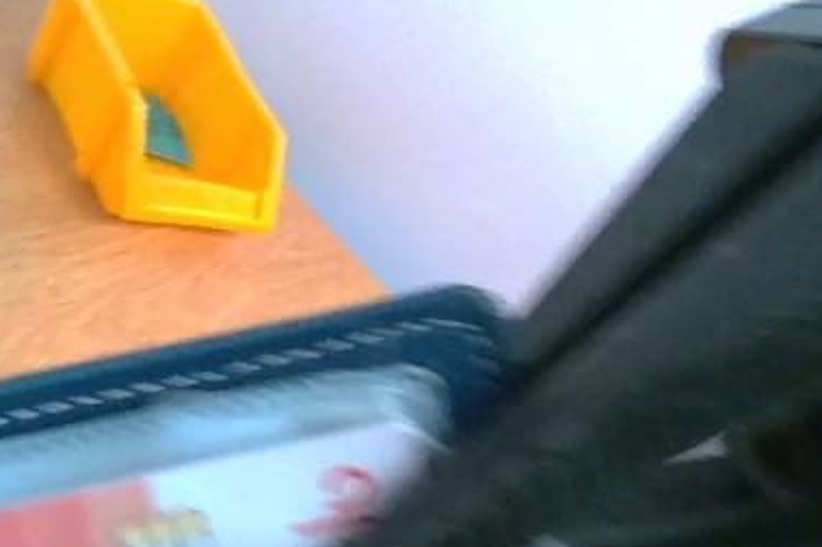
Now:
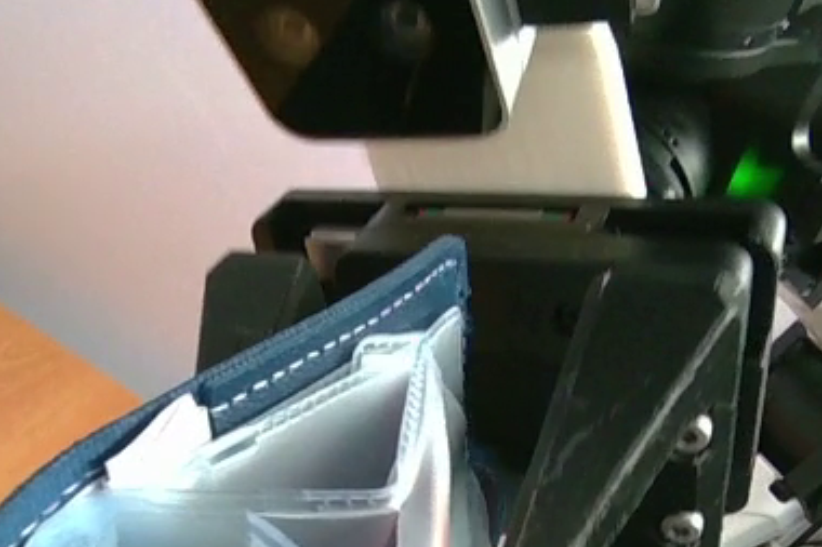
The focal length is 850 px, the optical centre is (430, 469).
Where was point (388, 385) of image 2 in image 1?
moved
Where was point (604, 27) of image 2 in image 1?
out of view
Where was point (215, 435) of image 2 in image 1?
moved
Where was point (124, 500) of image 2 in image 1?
moved
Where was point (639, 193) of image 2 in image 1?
out of view
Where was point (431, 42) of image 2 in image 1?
moved
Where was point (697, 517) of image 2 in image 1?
moved
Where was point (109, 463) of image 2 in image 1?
moved
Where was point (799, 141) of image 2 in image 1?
out of view
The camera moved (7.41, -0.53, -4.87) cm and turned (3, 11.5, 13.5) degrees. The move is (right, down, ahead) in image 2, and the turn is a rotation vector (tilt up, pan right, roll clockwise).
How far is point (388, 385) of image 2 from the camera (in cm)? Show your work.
In image 1: it moved, so can't triangulate
Depth by eye ≈ 10.9 cm
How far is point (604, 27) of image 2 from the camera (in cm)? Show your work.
In image 1: out of view, so can't triangulate
Depth by eye ≈ 12.4 cm
